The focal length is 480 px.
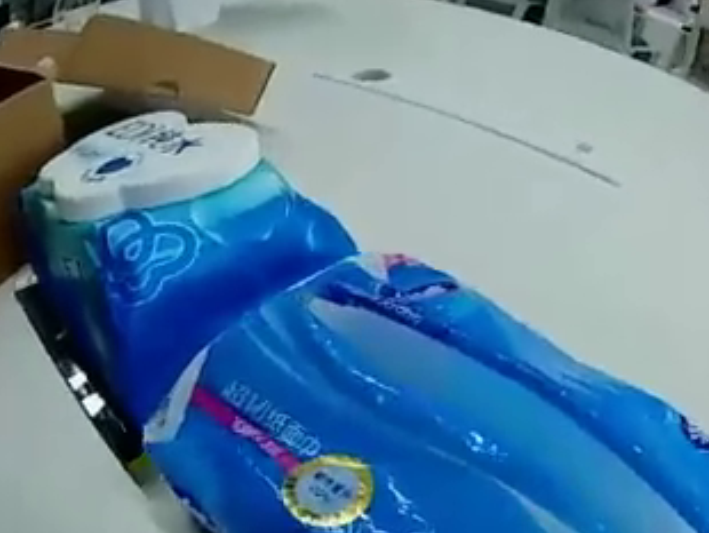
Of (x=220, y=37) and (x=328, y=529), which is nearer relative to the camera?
(x=328, y=529)

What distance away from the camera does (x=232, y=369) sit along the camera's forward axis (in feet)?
0.368

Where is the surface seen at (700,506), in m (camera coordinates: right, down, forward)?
(0.067, 0.046, 0.069)

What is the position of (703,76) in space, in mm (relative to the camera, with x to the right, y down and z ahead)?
(1344, -886, 1522)

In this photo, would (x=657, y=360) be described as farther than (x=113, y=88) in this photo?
No

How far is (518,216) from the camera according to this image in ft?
0.842

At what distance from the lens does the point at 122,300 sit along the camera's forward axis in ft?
0.413

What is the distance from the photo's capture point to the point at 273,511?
89 millimetres

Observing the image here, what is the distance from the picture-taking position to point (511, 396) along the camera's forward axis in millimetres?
92

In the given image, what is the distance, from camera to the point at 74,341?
0.569ft

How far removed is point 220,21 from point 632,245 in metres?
0.751

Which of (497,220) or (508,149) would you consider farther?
(508,149)

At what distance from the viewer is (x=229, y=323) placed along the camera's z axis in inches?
5.59

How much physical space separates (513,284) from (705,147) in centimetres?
37.5

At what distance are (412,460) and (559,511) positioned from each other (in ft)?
0.097

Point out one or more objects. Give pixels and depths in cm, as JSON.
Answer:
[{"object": "dark strip", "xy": [78, 380], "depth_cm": 16.8}, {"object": "round white lid", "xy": [156, 168], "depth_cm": 14.8}, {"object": "blue pack", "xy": [456, 497], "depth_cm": 7.9}]

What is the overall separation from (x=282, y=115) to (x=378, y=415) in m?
0.312

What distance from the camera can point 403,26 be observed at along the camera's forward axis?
2.214ft
